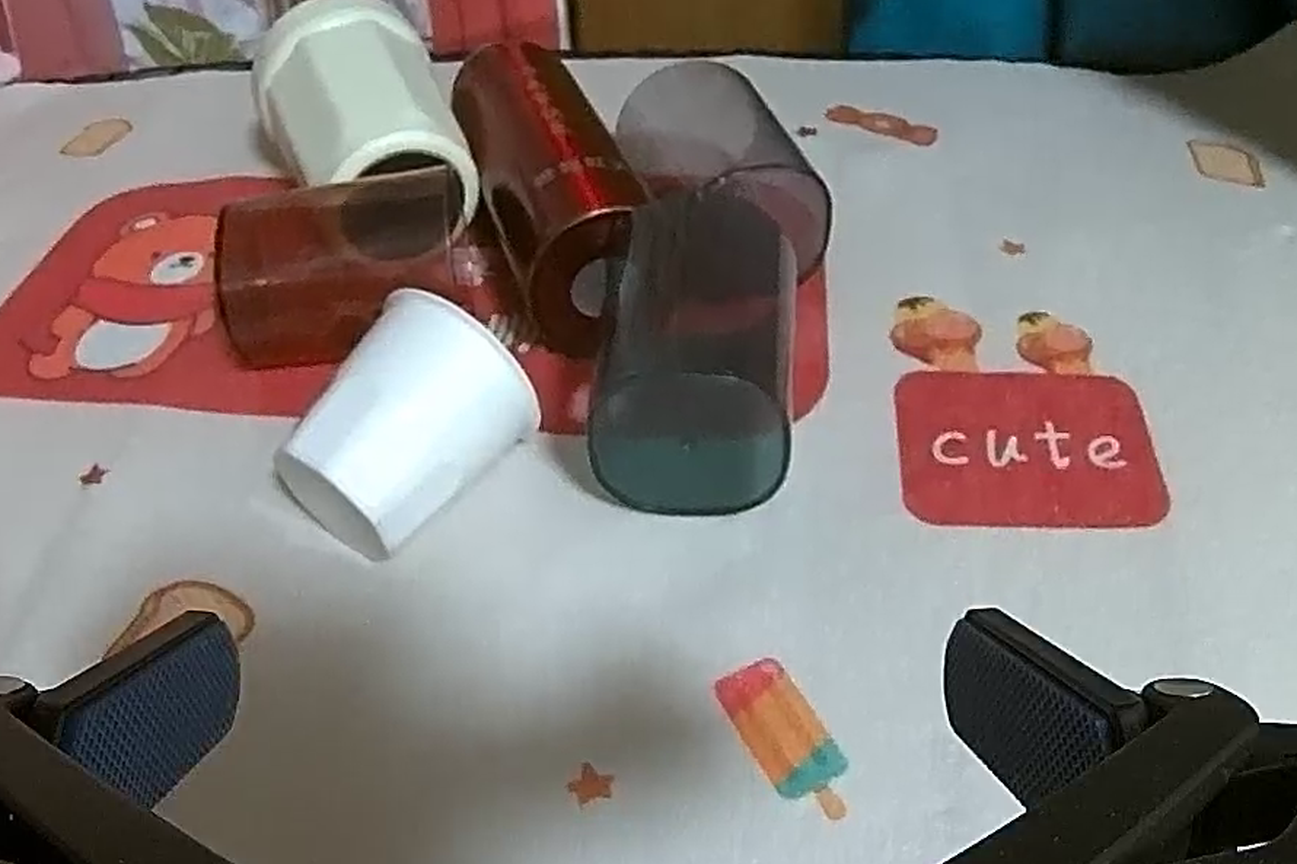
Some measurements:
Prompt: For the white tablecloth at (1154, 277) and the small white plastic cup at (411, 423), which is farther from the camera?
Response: the white tablecloth

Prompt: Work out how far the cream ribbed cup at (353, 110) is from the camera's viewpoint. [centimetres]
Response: ~44.1 centimetres

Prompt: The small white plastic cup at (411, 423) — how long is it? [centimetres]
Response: ~8.1 centimetres

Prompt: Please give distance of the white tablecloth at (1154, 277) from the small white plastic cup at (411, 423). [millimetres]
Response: ~317 millimetres

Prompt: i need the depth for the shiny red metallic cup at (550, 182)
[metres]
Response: ~0.409 metres

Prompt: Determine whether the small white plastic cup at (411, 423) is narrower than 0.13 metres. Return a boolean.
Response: true

